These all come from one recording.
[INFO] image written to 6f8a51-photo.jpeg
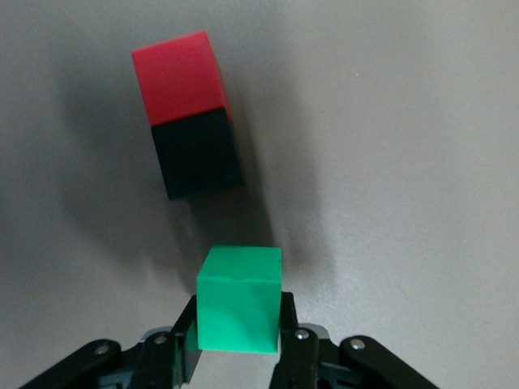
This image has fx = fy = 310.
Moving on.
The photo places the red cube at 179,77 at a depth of 13.4 centimeters.
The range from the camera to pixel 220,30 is 16.9 centimeters.
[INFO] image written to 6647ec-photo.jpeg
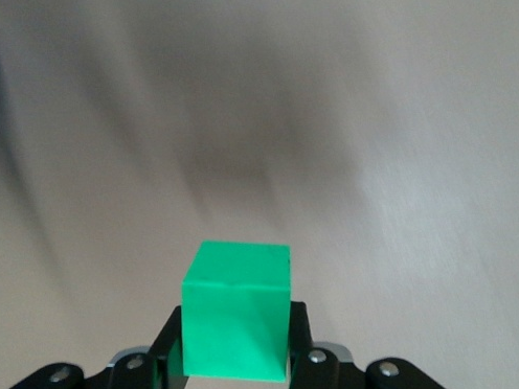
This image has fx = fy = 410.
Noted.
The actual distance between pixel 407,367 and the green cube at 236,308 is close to 5.2 centimeters.
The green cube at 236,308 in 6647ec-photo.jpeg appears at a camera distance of 12.8 centimeters.
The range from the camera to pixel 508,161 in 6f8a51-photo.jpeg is 17.1 centimeters.
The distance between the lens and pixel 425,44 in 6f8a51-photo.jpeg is 17.0 centimeters.
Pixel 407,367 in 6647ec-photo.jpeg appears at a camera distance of 10.9 centimeters.
